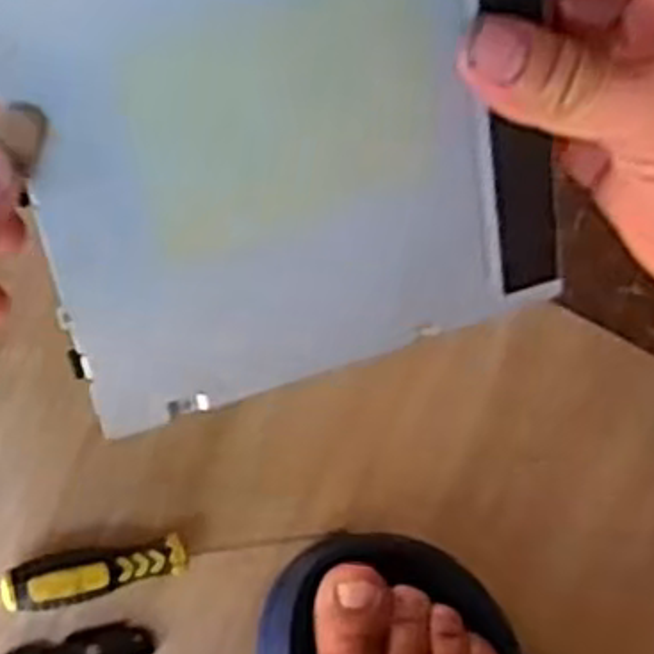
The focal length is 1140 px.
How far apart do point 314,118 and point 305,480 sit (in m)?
0.240

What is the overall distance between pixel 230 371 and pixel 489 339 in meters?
0.223

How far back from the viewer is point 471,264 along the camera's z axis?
14.67 inches

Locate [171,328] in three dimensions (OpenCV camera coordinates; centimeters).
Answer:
(-4.8, 0.0, 34.7)

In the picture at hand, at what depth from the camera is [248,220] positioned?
1.116 feet

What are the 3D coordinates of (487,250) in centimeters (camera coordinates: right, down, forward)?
(4.9, -2.4, 37.1)

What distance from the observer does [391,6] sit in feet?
1.057

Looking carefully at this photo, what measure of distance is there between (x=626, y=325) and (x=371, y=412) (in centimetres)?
13.7

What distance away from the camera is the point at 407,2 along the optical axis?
0.323 metres

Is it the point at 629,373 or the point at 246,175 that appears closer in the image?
the point at 246,175

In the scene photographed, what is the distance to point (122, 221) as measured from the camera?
32.4cm

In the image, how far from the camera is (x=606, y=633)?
57.4 cm

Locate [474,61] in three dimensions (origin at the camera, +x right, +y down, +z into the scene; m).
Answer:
(0.040, -0.074, 0.326)

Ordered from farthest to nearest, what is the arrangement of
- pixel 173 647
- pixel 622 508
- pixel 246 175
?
1. pixel 622 508
2. pixel 173 647
3. pixel 246 175

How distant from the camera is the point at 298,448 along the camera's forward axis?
53.4 cm

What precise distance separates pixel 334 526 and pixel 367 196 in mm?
227

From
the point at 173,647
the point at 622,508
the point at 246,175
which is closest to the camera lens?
the point at 246,175

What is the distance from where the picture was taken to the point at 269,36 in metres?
0.313

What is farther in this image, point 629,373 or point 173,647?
point 629,373

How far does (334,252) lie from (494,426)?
231mm

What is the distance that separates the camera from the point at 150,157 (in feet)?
1.041

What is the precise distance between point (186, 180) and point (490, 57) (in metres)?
0.091
